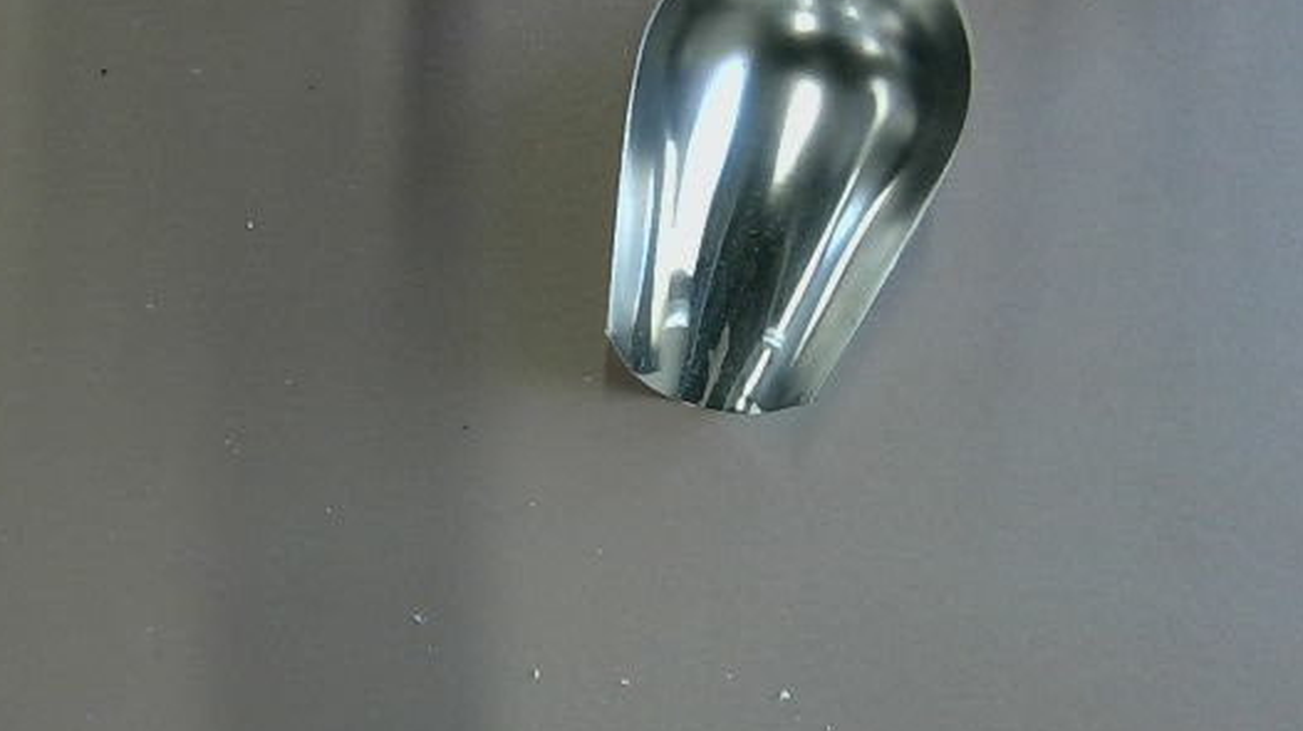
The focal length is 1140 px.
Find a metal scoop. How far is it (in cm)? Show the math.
Position in the image: (801, 78)
Endpoints: (632, 90), (954, 144)
Span in pixels = √((954 - 632)² + (144 - 90)²) = 326 px
Actual span ≈ 9.4 cm
Depth = focal length · actual span / span in pixels = 1140 · 9.4 / 326 = 32.9 cm
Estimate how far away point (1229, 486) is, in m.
0.365
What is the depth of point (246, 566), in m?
0.377
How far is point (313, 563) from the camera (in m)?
0.376
